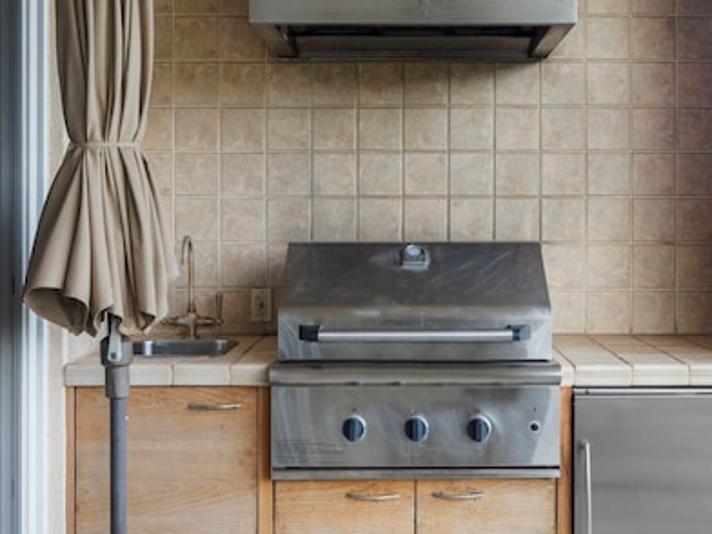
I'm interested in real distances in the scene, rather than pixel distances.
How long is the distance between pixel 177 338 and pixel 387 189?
846 mm

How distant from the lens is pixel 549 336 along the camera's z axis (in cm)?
209

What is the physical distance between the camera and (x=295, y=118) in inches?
101

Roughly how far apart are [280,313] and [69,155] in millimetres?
684

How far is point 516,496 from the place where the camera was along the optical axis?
203 cm

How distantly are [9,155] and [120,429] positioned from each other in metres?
0.76

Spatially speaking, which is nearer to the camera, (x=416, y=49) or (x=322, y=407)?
(x=322, y=407)

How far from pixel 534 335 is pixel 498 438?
11.6 inches

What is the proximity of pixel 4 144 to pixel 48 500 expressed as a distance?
3.10 feet

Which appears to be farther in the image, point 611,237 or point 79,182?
point 611,237

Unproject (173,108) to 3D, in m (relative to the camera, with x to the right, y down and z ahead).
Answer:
(-0.61, -0.53, 2.58)

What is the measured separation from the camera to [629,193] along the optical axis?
2.52 metres

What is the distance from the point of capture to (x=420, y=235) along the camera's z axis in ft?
8.36

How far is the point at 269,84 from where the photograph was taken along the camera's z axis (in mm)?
2551

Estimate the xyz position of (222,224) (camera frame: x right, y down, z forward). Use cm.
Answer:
(-44, -14, 260)

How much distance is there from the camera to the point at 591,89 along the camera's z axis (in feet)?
8.21

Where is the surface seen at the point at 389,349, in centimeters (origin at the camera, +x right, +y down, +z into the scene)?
(9, 22, 209)

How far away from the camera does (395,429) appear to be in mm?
2026

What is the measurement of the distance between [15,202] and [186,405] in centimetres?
68

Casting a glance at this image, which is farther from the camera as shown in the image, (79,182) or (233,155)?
(233,155)

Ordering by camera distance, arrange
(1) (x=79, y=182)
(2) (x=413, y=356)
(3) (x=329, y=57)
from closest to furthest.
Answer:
1. (1) (x=79, y=182)
2. (2) (x=413, y=356)
3. (3) (x=329, y=57)

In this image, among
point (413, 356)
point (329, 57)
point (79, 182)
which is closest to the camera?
point (79, 182)

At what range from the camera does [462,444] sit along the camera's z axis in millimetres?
2011
